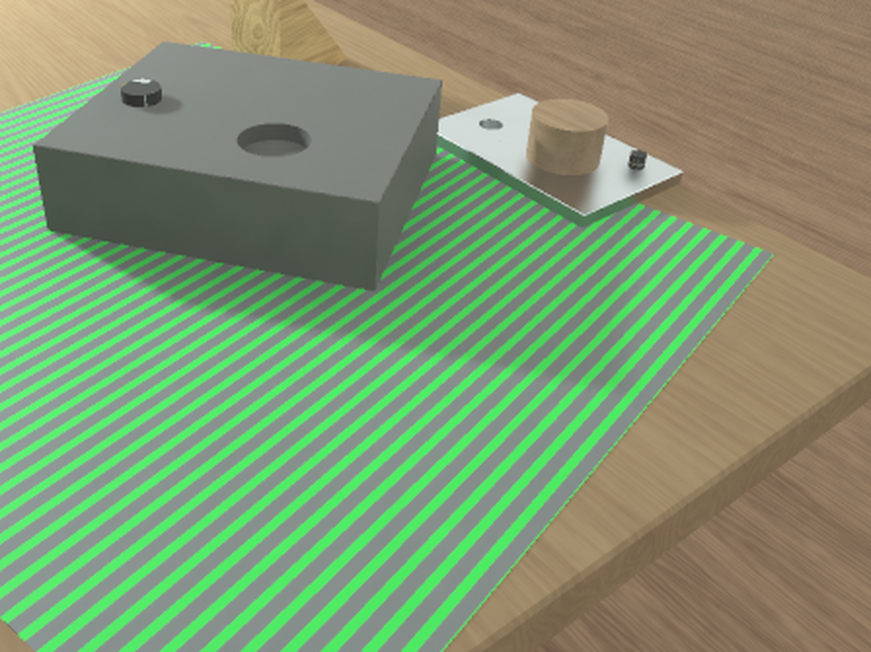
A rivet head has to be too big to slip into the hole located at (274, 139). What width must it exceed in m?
approximately 0.04 m
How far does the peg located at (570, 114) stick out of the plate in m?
approximately 0.03 m
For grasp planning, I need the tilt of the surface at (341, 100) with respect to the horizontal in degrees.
approximately 0°
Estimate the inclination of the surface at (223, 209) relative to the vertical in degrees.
approximately 0°
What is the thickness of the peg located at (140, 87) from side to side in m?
approximately 0.02 m
